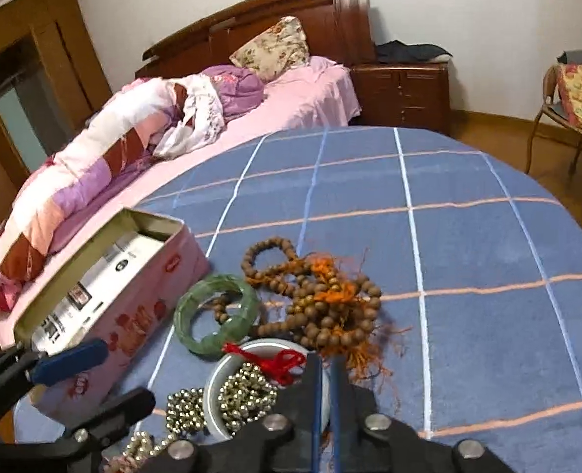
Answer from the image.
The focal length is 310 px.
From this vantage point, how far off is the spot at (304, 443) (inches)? approximately 2.6 in
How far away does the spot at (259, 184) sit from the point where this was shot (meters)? approximately 0.336 m
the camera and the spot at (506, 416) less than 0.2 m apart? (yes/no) yes
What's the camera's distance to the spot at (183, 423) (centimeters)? approximately 14.9 cm
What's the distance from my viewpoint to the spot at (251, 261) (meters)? approximately 0.244 m
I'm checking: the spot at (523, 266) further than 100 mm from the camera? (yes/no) yes
